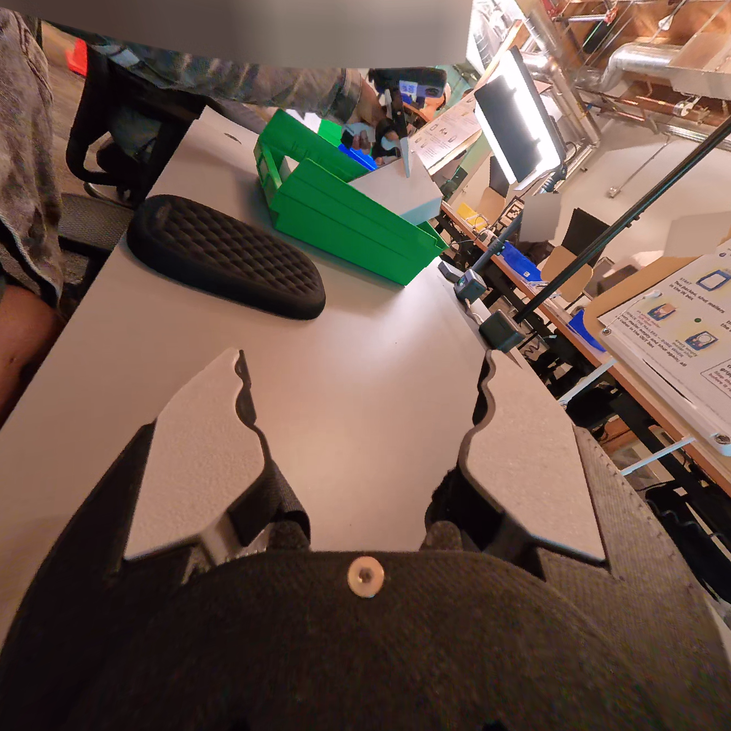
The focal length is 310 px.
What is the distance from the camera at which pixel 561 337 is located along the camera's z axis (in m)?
1.77

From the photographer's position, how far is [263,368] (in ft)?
0.82

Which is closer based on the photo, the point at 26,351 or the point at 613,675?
the point at 613,675

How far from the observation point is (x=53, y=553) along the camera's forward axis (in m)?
0.06

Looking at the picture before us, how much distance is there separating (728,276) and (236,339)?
640 mm

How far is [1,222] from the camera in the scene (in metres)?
0.17

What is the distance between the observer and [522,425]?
0.09 metres

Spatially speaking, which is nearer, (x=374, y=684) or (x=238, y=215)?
(x=374, y=684)

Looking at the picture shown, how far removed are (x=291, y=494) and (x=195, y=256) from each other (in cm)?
21.1

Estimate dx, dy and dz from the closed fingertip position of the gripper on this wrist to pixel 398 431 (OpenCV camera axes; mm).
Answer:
(32, 72, 150)

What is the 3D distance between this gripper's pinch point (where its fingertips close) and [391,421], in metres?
0.17

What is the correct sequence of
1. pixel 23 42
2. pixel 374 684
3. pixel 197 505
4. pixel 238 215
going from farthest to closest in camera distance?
pixel 238 215, pixel 23 42, pixel 197 505, pixel 374 684

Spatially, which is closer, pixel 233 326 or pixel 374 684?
pixel 374 684

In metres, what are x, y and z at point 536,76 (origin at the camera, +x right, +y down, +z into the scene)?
(2.333, -3.945, 4.190)

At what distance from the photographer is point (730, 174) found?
11.499 ft

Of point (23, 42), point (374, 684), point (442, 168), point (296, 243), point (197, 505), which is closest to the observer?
point (374, 684)

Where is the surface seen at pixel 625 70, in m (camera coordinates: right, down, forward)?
(3.029, -3.437, 3.575)

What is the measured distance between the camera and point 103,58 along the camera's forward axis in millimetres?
691

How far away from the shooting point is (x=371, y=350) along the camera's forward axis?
36.3cm

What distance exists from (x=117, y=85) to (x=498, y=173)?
2.70 metres

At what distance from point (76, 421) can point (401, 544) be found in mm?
206

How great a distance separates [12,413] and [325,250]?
39.9 cm

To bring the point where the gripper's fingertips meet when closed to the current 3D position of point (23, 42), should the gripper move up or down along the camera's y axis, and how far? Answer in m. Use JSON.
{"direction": "up", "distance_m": 0.170}

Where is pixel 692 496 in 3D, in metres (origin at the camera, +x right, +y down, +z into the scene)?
(1.387, 0.556, 1.299)

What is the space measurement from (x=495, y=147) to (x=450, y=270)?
0.36 metres

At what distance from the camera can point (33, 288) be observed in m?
0.20

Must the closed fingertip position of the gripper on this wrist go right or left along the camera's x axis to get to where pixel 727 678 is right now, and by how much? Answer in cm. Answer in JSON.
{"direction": "right", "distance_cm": 5.2}
